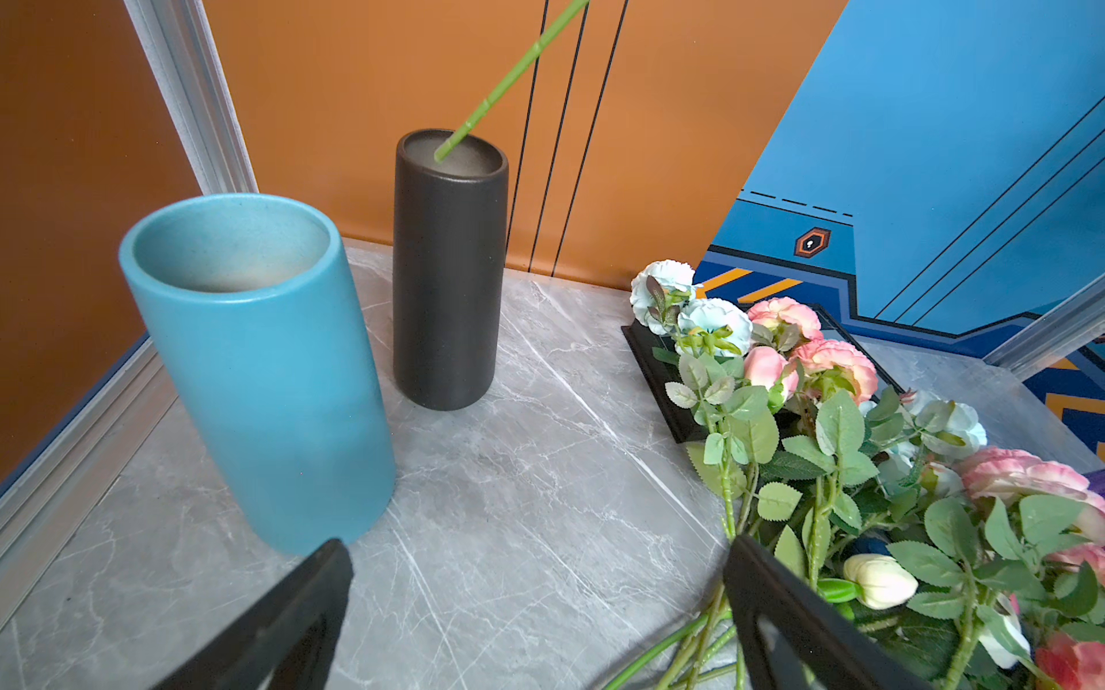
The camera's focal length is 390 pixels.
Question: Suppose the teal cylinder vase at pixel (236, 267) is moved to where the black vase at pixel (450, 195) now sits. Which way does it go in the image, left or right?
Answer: right

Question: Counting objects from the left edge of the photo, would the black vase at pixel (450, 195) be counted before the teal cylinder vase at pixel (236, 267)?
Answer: no

